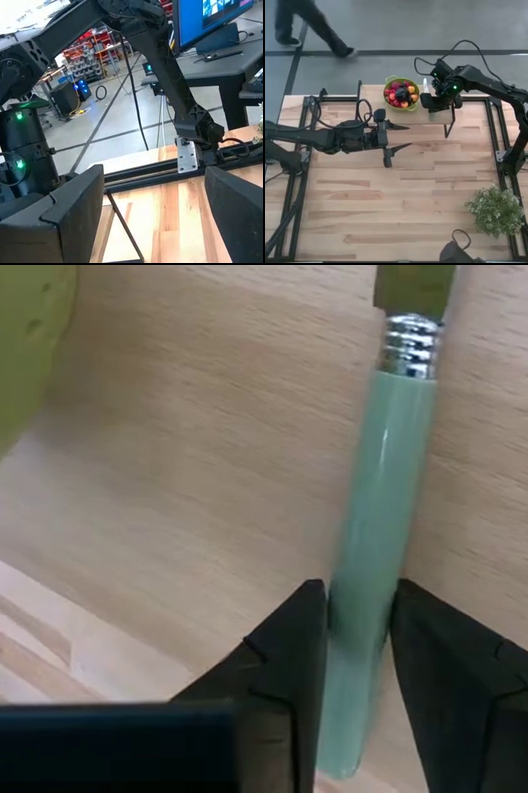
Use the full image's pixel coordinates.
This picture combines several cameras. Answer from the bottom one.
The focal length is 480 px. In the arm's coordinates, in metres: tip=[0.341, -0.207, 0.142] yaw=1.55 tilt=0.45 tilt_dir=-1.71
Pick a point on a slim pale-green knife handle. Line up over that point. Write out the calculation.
Slim pale-green knife handle: at (387, 482)
Where the gripper would land: (368, 605)
Error right in the picture ≈ 0.007 m
Error up in the picture ≈ 0.031 m
Picture right, in the arm's axes = (cos(yaw), sin(yaw)) = (cos(1.55), sin(1.55)) = (0.021, 1.000)
Picture up, in the arm's axes = (-sin(yaw), cos(yaw)) = (-1.000, 0.021)
Move = error right × picture right + error up × picture up = 0.007 × (0.021, 1.000) + 0.031 × (-1.000, 0.021) = (-0.031, 0.008) m
Goal = tip + move = (0.341, -0.207) + (-0.031, 0.008) = (0.310, -0.199) m
Distance to move = √((-0.031)² + 0.008²) = 0.032 m
Lined up before moving (within 0.02 m)? 0.032 ≥ 0.02, so no
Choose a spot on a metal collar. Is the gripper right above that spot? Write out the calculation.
Metal collar: at (413, 339)
Where the gripper would land: (368, 605)
Error right in the picture ≈ 0.010 m
Error up in the picture ≈ 0.056 m
Picture right, in the arm's axes = (cos(yaw), sin(yaw)) = (cos(1.55), sin(1.55)) = (0.021, 1.000)
Picture up, in the arm's axes = (-sin(yaw), cos(yaw)) = (-1.000, 0.021)
Move = error right × picture right + error up × picture up = 0.010 × (0.021, 1.000) + 0.056 × (-1.000, 0.021) = (-0.056, 0.011) m
Goal = tip + move = (0.341, -0.207) + (-0.056, 0.011) = (0.285, -0.196) m
Distance to move = √((-0.056)² + 0.011²) = 0.057 m
Lined up (within 0.02 m)? 0.057 ≥ 0.02, so no
